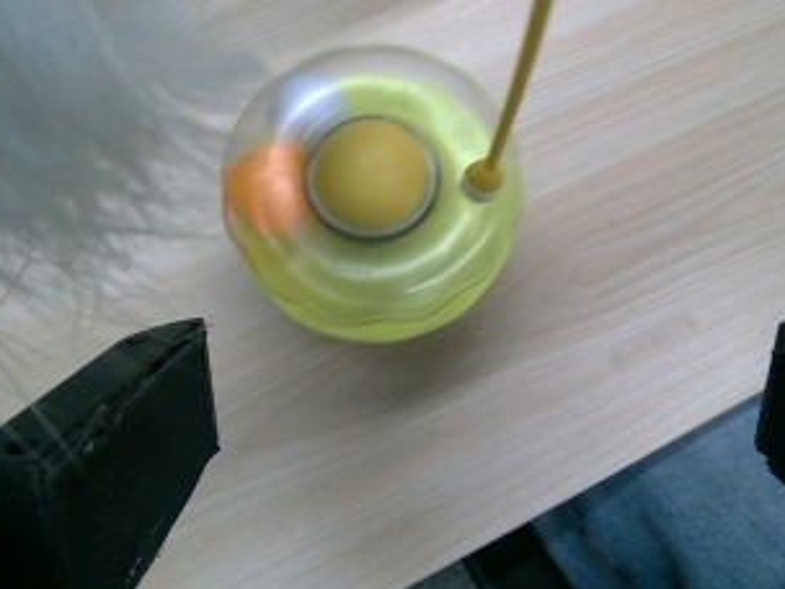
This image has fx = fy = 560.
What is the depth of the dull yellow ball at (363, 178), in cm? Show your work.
Real size ~ 3.3 cm
Edges: (313, 178), (432, 178)
Size in the image = 432 - 313 = 119 px
Distance = focal length * real size / size in the image = 560 * 3.3 / 119 = 15.5 cm
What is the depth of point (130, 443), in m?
0.069
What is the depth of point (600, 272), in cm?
22.0
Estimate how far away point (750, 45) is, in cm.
24.0
